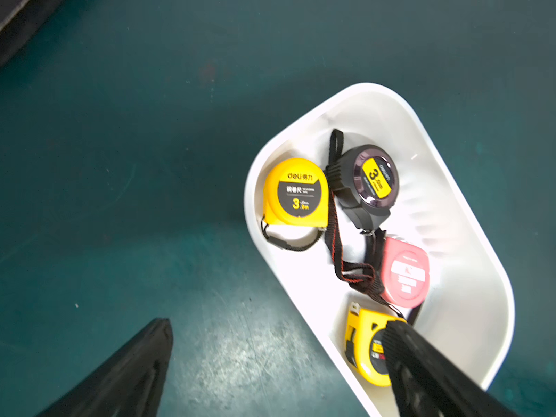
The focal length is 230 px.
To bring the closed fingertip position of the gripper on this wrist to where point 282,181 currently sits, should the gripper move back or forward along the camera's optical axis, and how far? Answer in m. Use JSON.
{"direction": "forward", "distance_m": 0.087}

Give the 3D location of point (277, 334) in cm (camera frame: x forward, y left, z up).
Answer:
(20.5, 0.0, -10.2)

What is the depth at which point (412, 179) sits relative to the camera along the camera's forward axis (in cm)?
22.4

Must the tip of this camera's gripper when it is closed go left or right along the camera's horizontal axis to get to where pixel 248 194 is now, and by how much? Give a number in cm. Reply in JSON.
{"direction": "left", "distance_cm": 1.8}

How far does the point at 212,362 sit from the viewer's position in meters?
0.188

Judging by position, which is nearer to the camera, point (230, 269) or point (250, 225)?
point (250, 225)

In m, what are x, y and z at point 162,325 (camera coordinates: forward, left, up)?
(0.090, 0.044, -0.042)

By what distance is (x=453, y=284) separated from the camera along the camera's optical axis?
0.800 ft

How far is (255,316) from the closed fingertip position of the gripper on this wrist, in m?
0.112

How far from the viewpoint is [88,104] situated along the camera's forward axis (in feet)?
0.569

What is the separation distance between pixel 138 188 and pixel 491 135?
1.358 feet

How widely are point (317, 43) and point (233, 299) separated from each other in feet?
0.799

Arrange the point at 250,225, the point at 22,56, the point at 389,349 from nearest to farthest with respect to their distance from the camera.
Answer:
the point at 389,349, the point at 250,225, the point at 22,56

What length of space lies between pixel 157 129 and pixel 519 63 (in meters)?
0.490

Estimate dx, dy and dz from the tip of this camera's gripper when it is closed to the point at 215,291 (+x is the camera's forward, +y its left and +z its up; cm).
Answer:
(9.6, 5.1, -1.5)

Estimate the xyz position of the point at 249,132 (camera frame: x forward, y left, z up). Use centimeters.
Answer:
(20.8, 2.6, 6.4)

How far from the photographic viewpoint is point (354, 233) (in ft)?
0.766

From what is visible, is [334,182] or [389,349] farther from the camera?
[334,182]

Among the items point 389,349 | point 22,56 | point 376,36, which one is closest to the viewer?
point 389,349

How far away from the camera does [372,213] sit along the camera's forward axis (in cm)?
19.8

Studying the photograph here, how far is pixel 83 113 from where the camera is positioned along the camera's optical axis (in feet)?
0.565

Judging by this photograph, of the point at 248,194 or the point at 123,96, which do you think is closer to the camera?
the point at 248,194

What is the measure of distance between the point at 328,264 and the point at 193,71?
0.201 metres

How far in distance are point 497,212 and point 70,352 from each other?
453mm

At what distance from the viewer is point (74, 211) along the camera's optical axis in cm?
16.8

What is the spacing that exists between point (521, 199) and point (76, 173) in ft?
1.633

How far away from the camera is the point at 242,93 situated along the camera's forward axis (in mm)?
208
